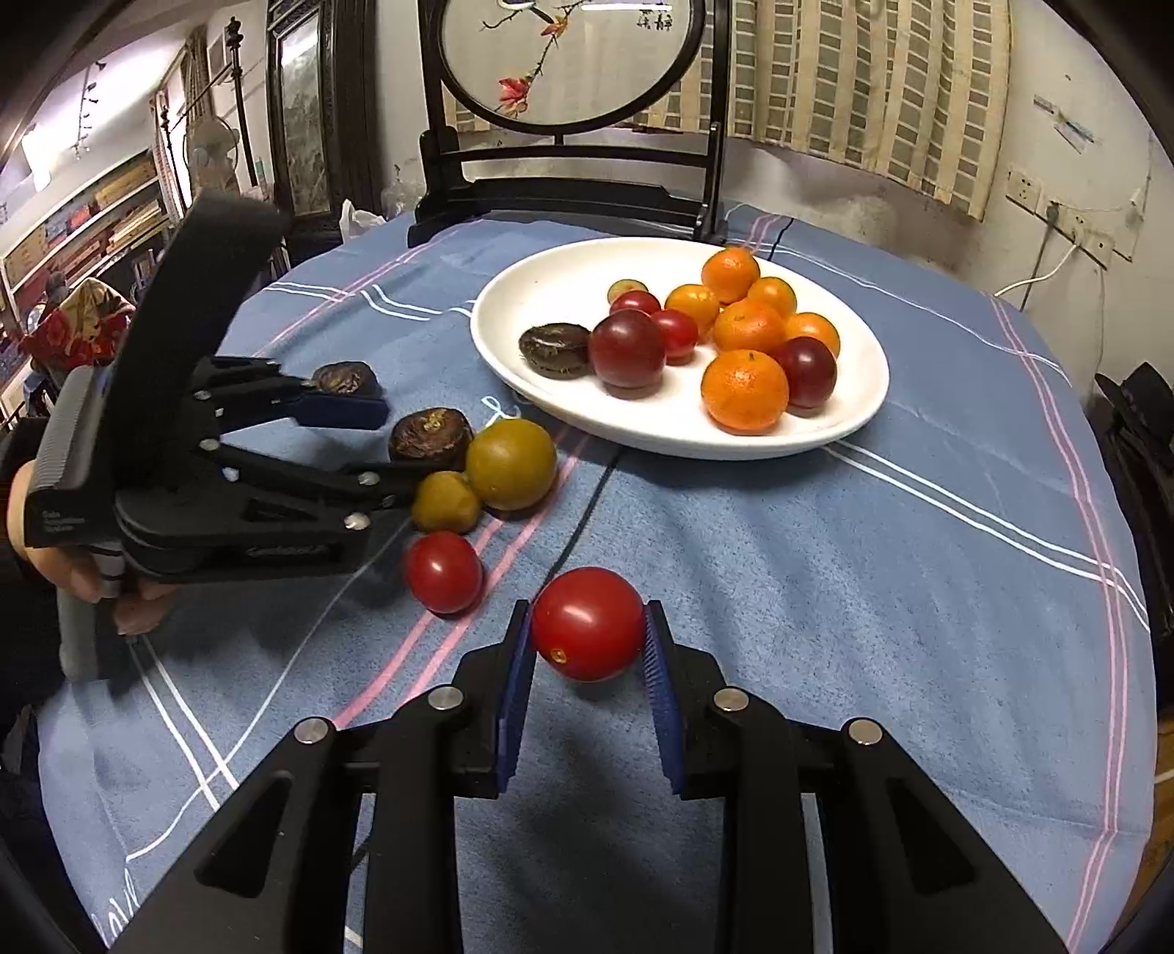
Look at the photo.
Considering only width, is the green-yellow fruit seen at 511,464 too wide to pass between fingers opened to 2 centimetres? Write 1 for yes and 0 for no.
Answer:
1
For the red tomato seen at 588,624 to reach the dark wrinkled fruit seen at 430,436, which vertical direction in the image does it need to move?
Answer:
Up
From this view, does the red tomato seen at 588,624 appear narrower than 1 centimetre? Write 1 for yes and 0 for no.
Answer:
0
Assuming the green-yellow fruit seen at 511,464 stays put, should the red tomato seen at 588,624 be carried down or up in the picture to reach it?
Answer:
Up
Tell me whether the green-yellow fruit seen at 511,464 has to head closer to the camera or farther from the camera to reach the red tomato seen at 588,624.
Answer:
Closer
